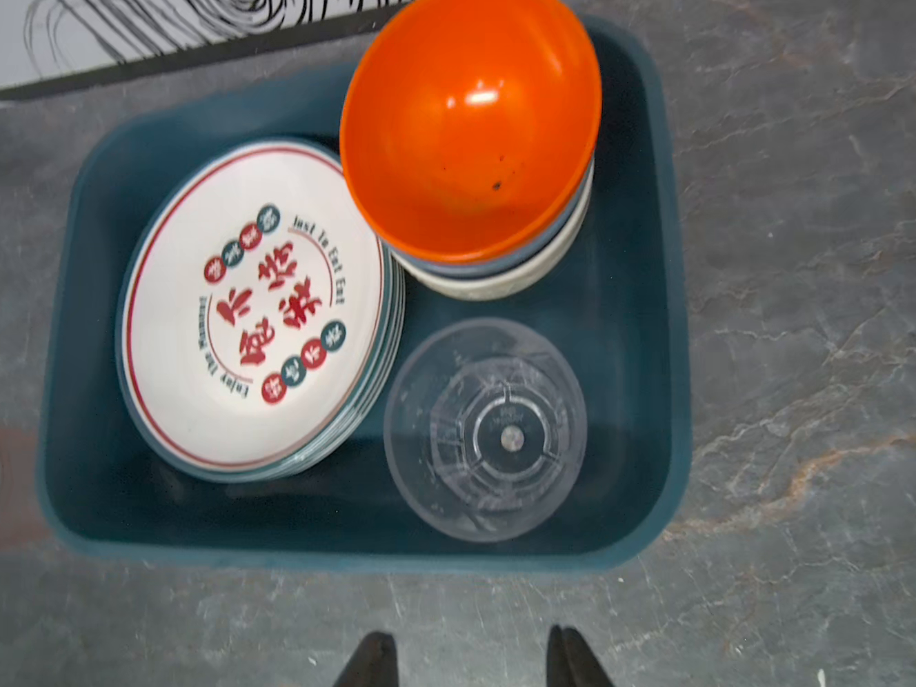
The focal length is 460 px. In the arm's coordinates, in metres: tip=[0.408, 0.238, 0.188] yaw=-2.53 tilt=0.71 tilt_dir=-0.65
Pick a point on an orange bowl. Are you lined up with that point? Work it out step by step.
Orange bowl: pixel (473, 95)
Going straight down, the gripper lands at: (528, 569)
Error right in the picture ≈ -0.016 m
Error up in the picture ≈ 0.198 m
Picture right, in the arm's axes = (cos(yaw), sin(yaw)) = (cos(-2.53), sin(-2.53)) = (-0.819, -0.574)
Picture up, in the arm's axes = (-sin(yaw), cos(yaw)) = (0.574, -0.819)
Move = error right · picture right + error up · picture up = -0.016 · (-0.819, -0.574) + 0.198 · (0.574, -0.819) = (0.127, -0.153) m
New position = tip + move = (0.408, 0.238) + (0.127, -0.153) = (0.535, 0.085) m
Distance to move = √(0.127² + (-0.153)²) = 0.199 m
Lined up (within 0.02 m)? 0.199 ≥ 0.02, so no
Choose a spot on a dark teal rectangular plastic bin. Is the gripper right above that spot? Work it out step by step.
Dark teal rectangular plastic bin: pixel (639, 377)
Going straight down, the gripper lands at: (528, 569)
Error right in the picture ≈ 0.055 m
Error up in the picture ≈ 0.086 m
Picture right, in the arm's axes = (cos(yaw), sin(yaw)) = (cos(-2.53), sin(-2.53)) = (-0.819, -0.574)
Picture up, in the arm's axes = (-sin(yaw), cos(yaw)) = (0.574, -0.819)
Move = error right · picture right + error up · picture up = 0.055 · (-0.819, -0.574) + 0.086 · (0.574, -0.819) = (0.004, -0.102) m
New position = tip + move = (0.408, 0.238) + (0.004, -0.102) = (0.412, 0.136) m
Distance to move = √(0.004² + (-0.102)²) = 0.102 m
Lined up (within 0.02 m)? 0.102 ≥ 0.02, so no
